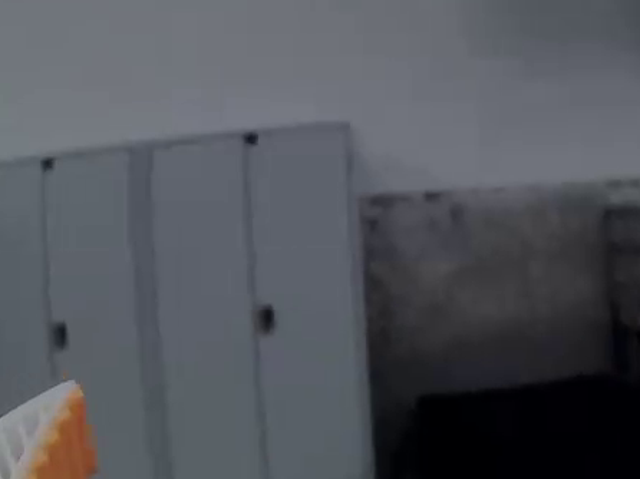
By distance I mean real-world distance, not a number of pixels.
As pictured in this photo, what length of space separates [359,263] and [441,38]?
1374 millimetres

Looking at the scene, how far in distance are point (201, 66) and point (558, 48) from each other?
1949 millimetres

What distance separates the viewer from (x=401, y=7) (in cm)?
411.4

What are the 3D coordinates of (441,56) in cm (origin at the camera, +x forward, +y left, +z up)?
(411.5, -63.7, 98.4)

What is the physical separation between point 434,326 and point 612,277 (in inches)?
40.82

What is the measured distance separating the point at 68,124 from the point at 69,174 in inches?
21.69

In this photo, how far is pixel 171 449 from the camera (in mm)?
3598

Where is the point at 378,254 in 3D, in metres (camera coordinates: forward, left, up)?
(4.206, -0.307, -0.080)

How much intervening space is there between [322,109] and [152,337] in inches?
57.61

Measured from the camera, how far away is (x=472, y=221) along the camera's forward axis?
13.784 ft

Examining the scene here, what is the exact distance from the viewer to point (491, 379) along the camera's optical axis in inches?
164.33

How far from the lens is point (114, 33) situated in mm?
4098

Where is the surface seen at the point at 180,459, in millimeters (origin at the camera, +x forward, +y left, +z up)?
(3598, 675, -1035)

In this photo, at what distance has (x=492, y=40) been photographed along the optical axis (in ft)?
13.509

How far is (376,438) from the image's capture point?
4151mm

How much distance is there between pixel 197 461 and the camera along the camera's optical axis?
3.597m

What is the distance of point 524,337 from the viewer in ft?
13.728

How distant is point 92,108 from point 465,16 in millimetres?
2082
